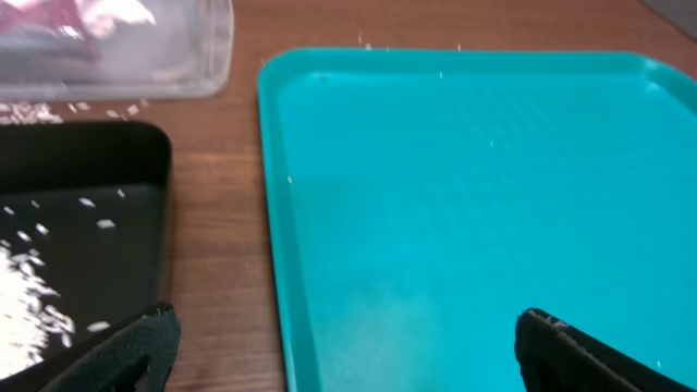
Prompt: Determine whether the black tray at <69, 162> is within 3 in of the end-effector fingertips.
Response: no

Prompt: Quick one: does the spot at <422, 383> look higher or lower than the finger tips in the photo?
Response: lower

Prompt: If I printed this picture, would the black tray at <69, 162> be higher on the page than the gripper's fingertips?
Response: yes

